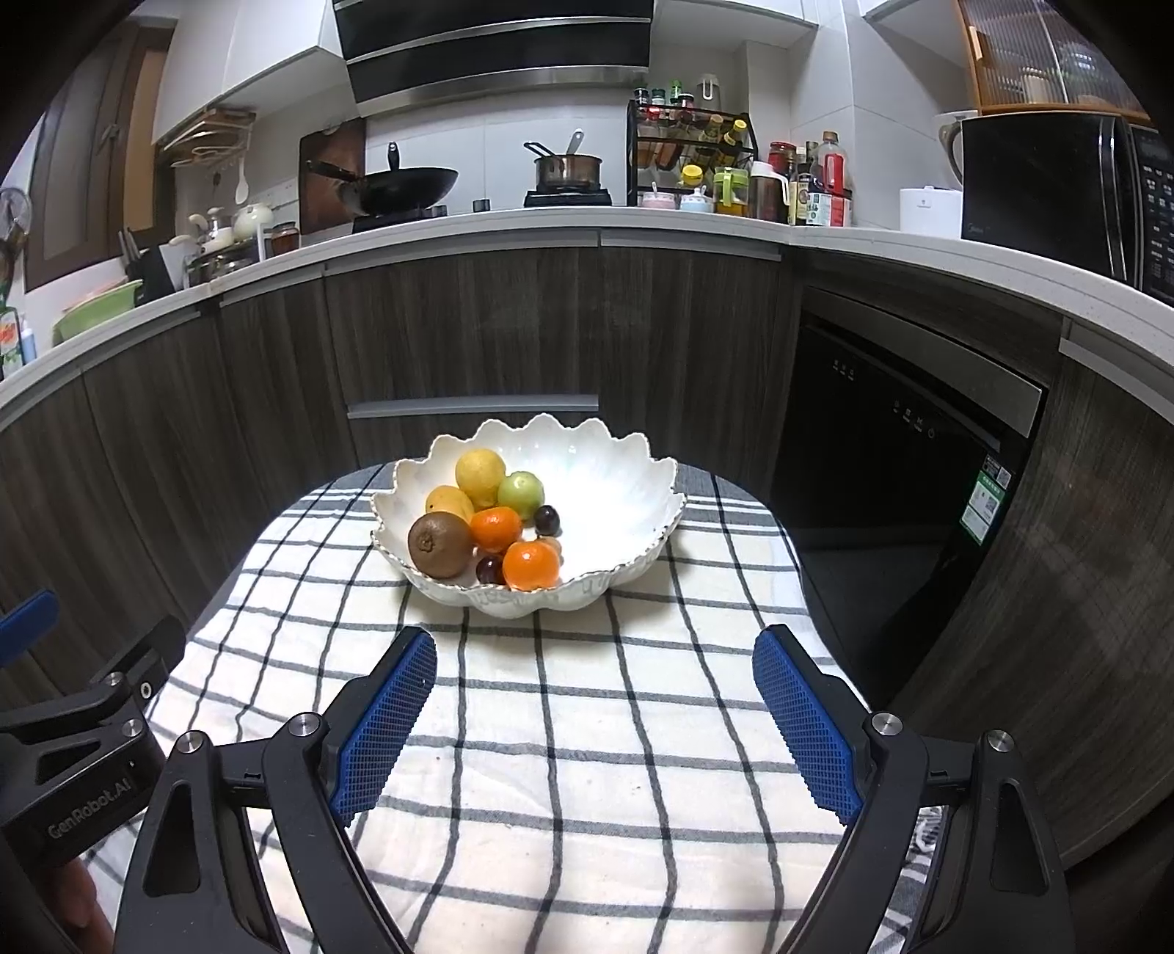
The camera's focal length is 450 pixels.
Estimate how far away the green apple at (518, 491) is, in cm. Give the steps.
Actual span ~ 4.5 cm
Opposite edges: (502, 481), (541, 505)
Apparent span = sqrt((541 - 502)**2 + (505 - 481)**2) = 46 px
Distance from the camera = focal length * actual span / apparent span = 450 * 4.5 / 46 = 44.0 cm
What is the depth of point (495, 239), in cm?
74.2
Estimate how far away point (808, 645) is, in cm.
32.3
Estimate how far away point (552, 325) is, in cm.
84.1
